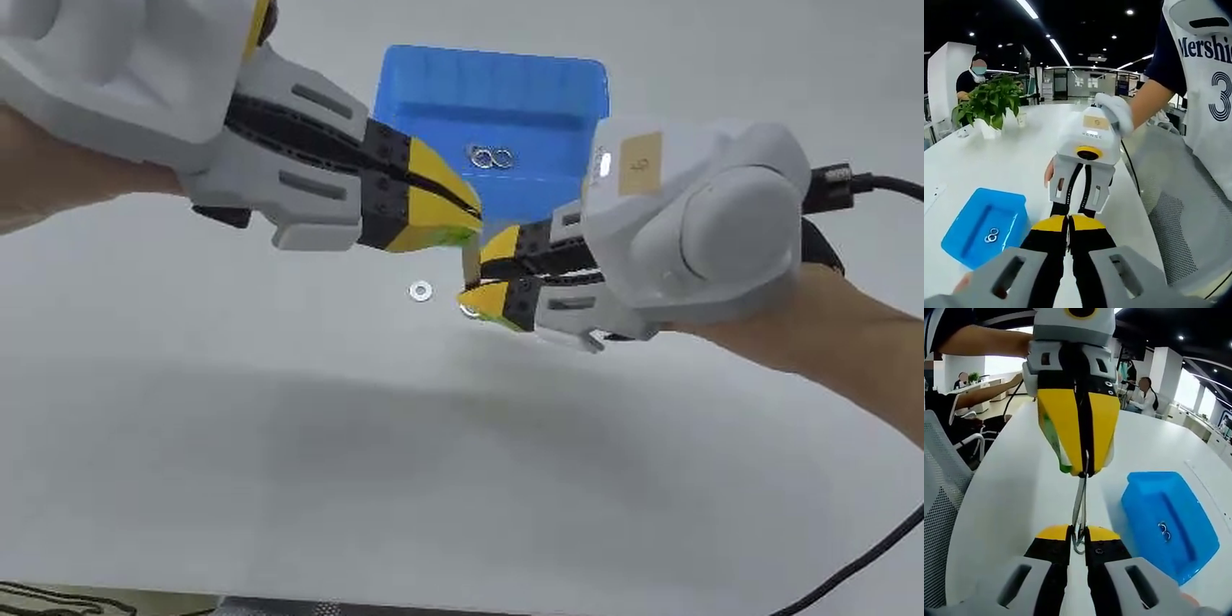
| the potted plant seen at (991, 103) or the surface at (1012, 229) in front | the surface at (1012, 229) |
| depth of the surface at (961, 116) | 419 mm |
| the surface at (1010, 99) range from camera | 537 mm |
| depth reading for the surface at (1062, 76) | 5352 mm |
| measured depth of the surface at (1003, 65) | 3947 mm |
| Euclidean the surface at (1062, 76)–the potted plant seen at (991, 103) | 5883 mm |
